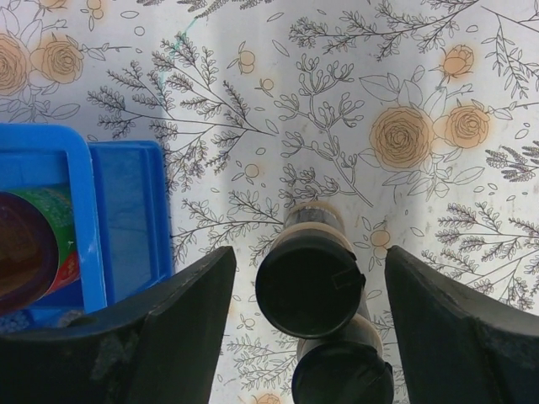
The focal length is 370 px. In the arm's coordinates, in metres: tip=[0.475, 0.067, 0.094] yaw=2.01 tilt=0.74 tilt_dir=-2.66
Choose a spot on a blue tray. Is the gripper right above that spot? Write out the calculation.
Blue tray: at (13, 168)
Going straight down, the gripper lands at: (308, 250)
Offset right in the picture ≈ -0.197 m
Offset up in the picture ≈ 0.033 m
Picture right, in the arm's axes = (cos(yaw), sin(yaw)) = (cos(2.01), sin(2.01)) = (-0.425, 0.905)
Picture up, in the arm's axes = (-sin(yaw), cos(yaw)) = (-0.905, -0.425)
Move = offset right * picture right + offset up * picture up = -0.197 * (-0.425, 0.905) + 0.033 * (-0.905, -0.425) = (0.054, -0.192) m
Goal = tip + move = (0.475, 0.067) + (0.054, -0.192) = (0.529, -0.125) m
Distance to move = sqrt(0.054^2 + (-0.192)^2) = 0.199 m
Lined up (within 0.02 m)? 0.199 >= 0.02, so no
